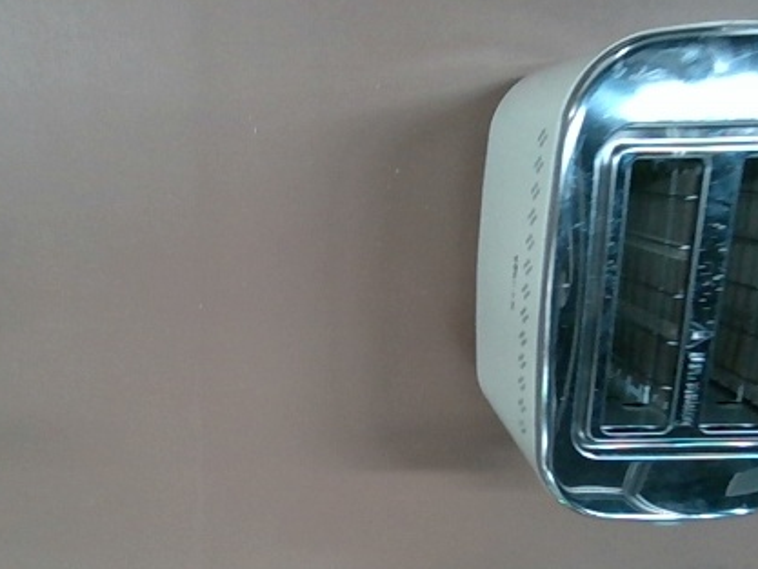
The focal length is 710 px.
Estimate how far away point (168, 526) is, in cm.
59.1
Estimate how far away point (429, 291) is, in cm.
52.9
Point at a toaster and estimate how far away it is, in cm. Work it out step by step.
Position in the image: (682, 182)
Endpoints: (662, 518), (689, 26)
Apparent size = √((689 - 662)² + (518 - 26)²) = 493 px
Real size ≈ 24.7 cm
Distance from the camera = focal length × real size / apparent size = 710 × 24.7 / 493 = 35.6 cm
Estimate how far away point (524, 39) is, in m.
0.48
